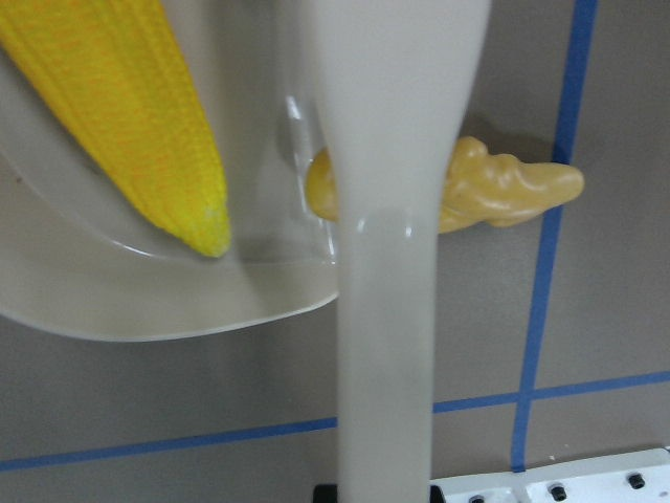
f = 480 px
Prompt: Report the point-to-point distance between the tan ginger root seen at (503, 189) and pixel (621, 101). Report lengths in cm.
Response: 7.3 cm

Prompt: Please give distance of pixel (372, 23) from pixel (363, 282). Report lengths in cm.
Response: 5.7 cm

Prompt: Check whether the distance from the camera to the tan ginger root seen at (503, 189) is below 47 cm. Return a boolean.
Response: True

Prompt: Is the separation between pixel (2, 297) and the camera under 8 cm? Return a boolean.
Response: False

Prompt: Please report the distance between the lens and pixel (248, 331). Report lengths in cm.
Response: 28.3 cm

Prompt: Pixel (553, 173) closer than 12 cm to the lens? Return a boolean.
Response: False

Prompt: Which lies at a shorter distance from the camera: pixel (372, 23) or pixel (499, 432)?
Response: Pixel (372, 23)

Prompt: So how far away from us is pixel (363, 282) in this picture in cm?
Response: 11.6 cm

